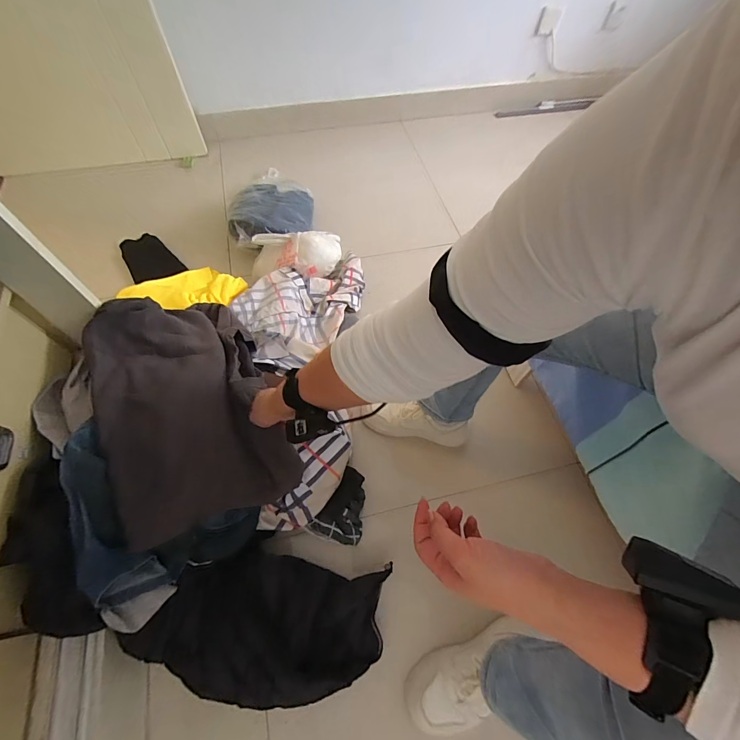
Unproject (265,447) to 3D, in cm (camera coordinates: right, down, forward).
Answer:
(-19.9, 14.8, 68.3)

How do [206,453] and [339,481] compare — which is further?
[339,481]

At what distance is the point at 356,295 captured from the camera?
1.085m

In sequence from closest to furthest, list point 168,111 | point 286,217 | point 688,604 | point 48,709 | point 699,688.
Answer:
1. point 699,688
2. point 688,604
3. point 48,709
4. point 286,217
5. point 168,111

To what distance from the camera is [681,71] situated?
0.159 metres

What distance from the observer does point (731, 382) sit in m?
0.226

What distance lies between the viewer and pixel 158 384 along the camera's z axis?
2.227ft

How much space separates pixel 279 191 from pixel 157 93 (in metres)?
0.607

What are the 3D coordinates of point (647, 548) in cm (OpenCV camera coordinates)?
(22.3, 14.3, 28.7)

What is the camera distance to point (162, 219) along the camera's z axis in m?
1.533

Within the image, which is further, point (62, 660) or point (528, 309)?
point (62, 660)

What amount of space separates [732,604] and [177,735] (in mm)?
1018

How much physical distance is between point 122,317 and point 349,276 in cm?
58.9

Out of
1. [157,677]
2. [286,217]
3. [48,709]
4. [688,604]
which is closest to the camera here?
[688,604]

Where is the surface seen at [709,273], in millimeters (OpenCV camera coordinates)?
(174, -50, 184)

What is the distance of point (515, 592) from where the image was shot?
29.1 centimetres

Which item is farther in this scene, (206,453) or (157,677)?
(157,677)

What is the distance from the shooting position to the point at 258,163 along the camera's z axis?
1619mm

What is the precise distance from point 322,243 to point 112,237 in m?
0.981

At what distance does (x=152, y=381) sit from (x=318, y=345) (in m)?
0.379

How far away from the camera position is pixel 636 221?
0.180 meters

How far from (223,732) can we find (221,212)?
176.9 centimetres

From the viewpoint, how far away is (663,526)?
1.916 ft
